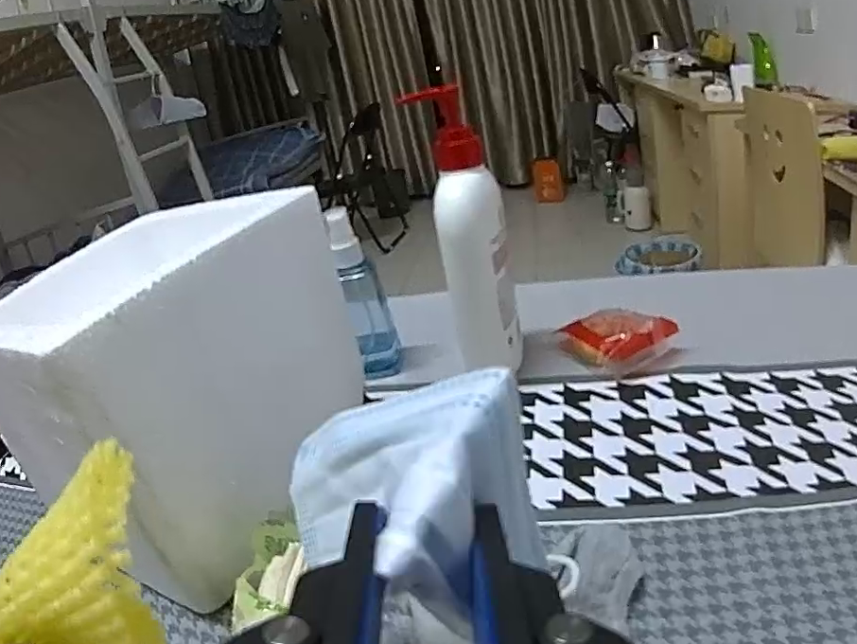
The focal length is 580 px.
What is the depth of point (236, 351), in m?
0.264
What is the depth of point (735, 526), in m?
0.249
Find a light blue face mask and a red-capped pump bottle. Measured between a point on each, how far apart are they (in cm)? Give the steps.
Light blue face mask: at (441, 451), depth ≈ 11.9 cm
Red-capped pump bottle: at (467, 198), depth ≈ 33.3 cm
Gap in the image plane ≈ 12.1 cm
Depth gap = 33.3 − 11.9 = 21.4 cm
Total distance = √(gap in the image plane² + depth gap²) = √(12.1² + 21.4²) = 24.6 cm
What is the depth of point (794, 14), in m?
1.564
